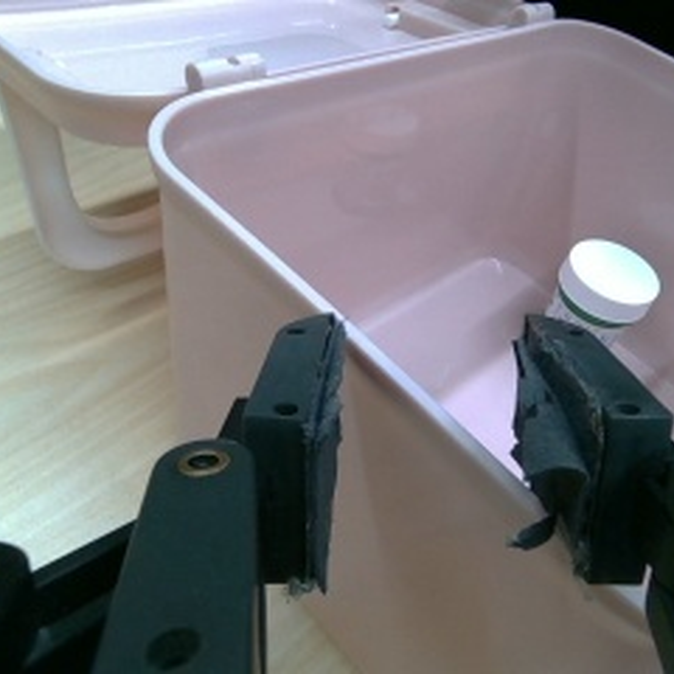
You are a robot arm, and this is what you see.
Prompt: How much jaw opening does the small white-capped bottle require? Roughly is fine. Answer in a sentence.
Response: It's about 4 centimetres across.

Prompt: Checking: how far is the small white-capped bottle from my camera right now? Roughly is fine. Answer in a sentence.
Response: I'd estimate 25 centimetres.

